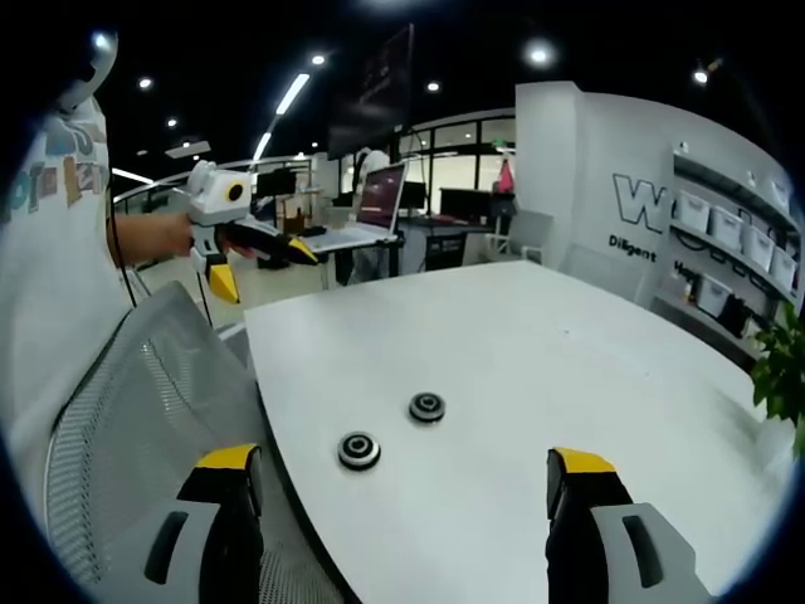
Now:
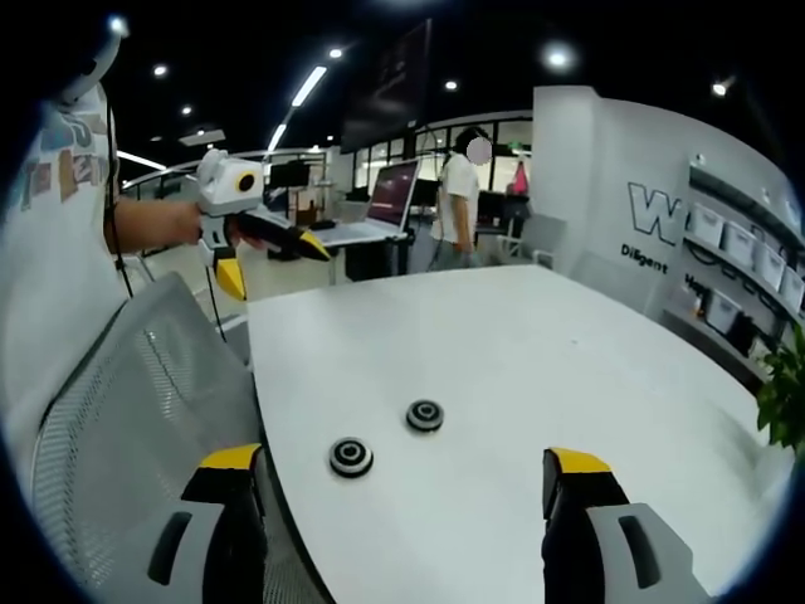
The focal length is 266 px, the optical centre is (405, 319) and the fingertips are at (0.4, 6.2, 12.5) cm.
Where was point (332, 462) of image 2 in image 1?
[341, 455]
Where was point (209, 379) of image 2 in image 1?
[212, 385]
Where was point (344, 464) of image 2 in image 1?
[352, 457]
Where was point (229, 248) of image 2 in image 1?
[221, 255]
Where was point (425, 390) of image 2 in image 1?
[425, 384]
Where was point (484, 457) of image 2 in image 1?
[487, 445]
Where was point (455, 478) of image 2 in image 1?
[460, 467]
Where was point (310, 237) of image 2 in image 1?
[299, 243]
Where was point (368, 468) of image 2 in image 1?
[375, 461]
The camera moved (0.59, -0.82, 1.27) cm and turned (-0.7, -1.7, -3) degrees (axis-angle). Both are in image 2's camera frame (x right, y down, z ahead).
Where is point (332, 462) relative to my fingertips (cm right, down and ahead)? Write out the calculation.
Same point in image 1: (341, 455)
Lens distortion: too large to triangulate
Estimated depth ≈ 22.3 cm
Right of the camera ≈ -7.0 cm
Down from the camera ≈ 13.7 cm
From the fingertips = (right, down, depth) − fingertips = (-7.0, 13.7, 22.3) − (0.4, 6.2, 12.5) = (-7.4, 7.5, 9.8) cm
Between the fingers? no
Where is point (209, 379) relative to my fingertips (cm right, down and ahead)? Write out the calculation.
Same point in image 1: (212, 385)
Lens distortion: too large to triangulate
Estimated depth ≈ 23.7 cm
Right of the camera ≈ -22.3 cm
Down from the camera ≈ 6.8 cm
From the fingertips = (right, down, depth) − fingertips = (-22.3, 6.8, 23.7) − (0.4, 6.2, 12.5) = (-22.7, 0.6, 11.2) cm
Between the fingers? no
